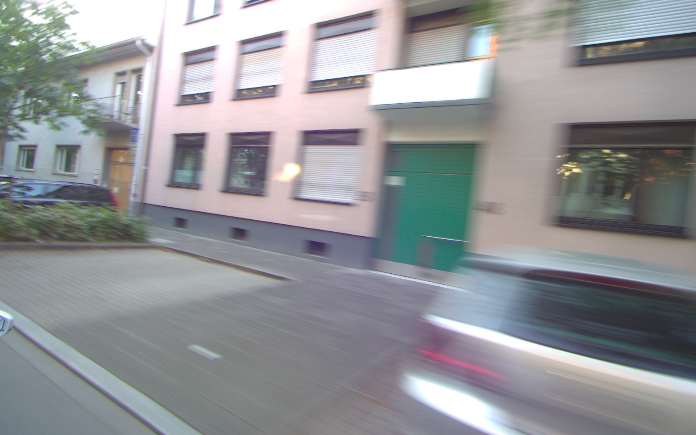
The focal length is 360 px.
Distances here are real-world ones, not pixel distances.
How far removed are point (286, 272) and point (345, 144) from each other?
381cm

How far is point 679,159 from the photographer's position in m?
6.57

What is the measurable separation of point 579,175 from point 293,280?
6.23 m

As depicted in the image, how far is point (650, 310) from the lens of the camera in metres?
1.65

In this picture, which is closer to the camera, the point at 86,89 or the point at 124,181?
the point at 86,89

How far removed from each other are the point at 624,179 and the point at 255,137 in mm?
11568

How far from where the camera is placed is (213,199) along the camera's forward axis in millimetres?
12288

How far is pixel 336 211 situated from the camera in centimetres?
966

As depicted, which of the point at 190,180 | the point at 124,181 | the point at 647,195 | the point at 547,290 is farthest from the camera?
the point at 124,181

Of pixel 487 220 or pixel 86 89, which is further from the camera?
pixel 86 89

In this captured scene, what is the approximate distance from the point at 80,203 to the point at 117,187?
7.77 m

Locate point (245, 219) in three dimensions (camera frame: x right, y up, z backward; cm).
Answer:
(-337, 23, -1155)

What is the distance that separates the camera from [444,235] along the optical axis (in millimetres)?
8442

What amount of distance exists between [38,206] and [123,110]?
28.4ft

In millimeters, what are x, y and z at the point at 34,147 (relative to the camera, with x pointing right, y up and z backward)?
(-18872, 4587, -21455)

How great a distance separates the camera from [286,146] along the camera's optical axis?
10.7 meters

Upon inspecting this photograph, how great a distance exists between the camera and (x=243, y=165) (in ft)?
42.9

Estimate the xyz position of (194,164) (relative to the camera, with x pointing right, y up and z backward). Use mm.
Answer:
(-5735, 2235, -13246)

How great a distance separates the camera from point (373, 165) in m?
9.13

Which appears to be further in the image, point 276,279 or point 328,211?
point 328,211

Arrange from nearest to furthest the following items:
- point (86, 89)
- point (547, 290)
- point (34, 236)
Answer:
point (547, 290) < point (34, 236) < point (86, 89)

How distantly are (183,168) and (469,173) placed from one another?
442 inches

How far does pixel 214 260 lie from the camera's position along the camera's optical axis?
28.6 feet
